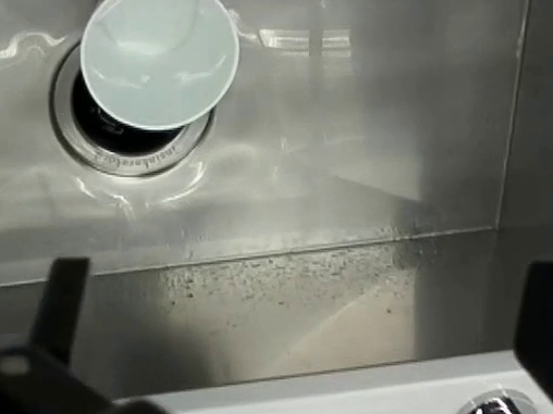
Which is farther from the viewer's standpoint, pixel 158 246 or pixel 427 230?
pixel 427 230

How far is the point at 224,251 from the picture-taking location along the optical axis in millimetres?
634

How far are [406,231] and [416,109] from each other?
10.5 centimetres

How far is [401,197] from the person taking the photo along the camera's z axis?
25.42 inches

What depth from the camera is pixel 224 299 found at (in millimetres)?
599

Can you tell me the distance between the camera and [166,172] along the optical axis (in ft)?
1.940

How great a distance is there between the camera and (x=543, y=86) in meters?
0.593

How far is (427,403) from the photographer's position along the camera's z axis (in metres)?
0.524

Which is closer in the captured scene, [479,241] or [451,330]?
[451,330]

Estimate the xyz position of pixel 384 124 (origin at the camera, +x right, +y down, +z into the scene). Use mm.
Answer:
(78, -61, 612)

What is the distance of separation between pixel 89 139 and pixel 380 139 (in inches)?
8.53

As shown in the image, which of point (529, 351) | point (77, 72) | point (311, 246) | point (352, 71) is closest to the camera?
point (529, 351)

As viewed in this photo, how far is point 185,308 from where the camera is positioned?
0.591 metres

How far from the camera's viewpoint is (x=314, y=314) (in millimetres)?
584

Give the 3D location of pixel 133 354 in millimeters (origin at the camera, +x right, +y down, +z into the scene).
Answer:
(-99, 103, 545)

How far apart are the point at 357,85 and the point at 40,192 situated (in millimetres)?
244

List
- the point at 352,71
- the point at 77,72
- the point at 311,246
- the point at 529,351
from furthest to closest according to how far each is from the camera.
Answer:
the point at 311,246
the point at 352,71
the point at 77,72
the point at 529,351

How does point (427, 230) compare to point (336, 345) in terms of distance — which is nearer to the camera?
point (336, 345)

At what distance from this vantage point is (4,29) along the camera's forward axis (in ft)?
1.683

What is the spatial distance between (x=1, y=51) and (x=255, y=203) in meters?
0.221

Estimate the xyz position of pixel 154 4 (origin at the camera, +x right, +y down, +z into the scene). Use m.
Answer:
(-0.066, -0.110, 0.429)

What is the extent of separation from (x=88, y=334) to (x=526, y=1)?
38.6 centimetres

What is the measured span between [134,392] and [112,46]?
0.223 meters
